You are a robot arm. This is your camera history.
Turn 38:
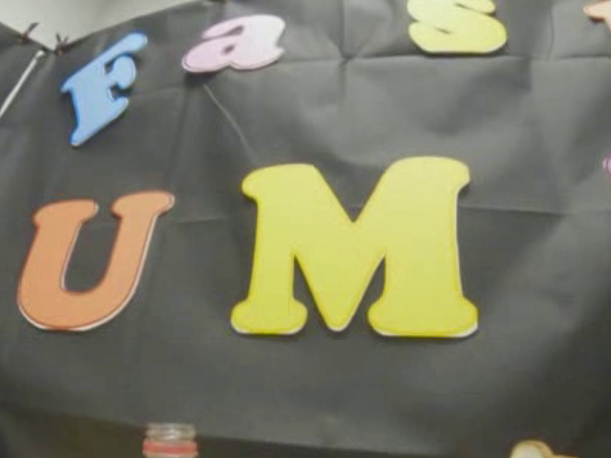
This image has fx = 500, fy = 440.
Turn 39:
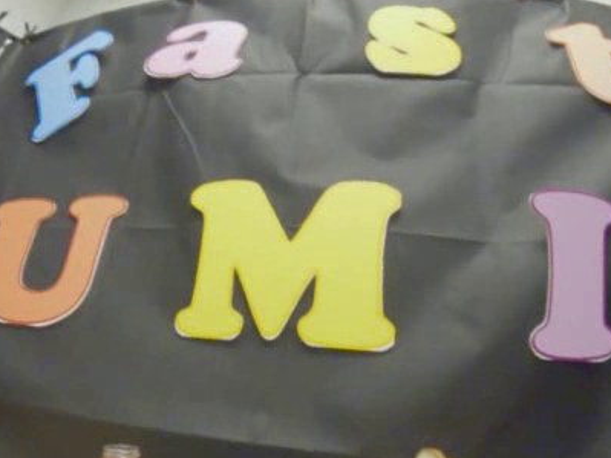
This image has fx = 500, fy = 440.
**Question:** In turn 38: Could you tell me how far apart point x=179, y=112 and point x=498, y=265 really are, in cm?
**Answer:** 74.4

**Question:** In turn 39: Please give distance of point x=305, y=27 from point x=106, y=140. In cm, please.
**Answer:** 55.2

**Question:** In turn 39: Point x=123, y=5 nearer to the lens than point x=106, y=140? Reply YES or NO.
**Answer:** NO

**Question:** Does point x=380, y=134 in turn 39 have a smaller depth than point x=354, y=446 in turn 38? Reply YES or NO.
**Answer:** NO

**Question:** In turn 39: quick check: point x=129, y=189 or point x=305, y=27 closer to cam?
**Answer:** point x=129, y=189

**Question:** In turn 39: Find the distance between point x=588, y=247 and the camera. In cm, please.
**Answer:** 70.4

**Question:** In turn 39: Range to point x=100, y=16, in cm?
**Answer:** 136.9

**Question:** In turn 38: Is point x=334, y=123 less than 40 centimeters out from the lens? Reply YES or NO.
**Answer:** NO

